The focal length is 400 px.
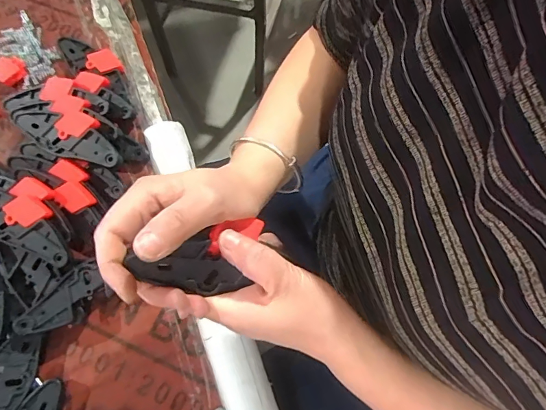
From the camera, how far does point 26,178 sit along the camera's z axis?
0.39 meters

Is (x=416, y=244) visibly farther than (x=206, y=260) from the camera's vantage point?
No

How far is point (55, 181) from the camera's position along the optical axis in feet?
1.32

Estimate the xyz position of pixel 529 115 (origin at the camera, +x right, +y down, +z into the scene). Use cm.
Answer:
(10.8, -3.7, 17.8)

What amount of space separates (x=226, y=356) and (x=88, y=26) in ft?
1.43

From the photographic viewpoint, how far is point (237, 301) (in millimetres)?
259

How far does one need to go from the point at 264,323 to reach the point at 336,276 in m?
0.20

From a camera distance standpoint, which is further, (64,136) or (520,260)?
(64,136)

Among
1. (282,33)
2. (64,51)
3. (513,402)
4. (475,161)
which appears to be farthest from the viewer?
(282,33)

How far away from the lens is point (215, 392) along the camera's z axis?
0.36 metres

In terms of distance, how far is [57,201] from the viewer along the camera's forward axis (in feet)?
1.30

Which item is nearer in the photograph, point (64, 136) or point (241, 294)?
point (241, 294)

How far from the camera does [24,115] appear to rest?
0.42 m

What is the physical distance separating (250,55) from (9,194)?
1043 mm

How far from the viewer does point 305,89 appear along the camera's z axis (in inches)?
13.57

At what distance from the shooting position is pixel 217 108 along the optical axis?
1.28 metres

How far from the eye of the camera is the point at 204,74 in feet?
4.83

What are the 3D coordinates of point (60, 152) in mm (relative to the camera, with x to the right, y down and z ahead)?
(-220, -53, 411)

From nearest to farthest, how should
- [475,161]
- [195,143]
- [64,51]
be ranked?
1. [475,161]
2. [64,51]
3. [195,143]

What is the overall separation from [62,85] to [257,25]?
0.72 meters

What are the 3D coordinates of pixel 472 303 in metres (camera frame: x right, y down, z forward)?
(0.100, 0.050, 0.204)

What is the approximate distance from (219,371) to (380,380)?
15.9 centimetres

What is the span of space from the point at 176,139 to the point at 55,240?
0.17m
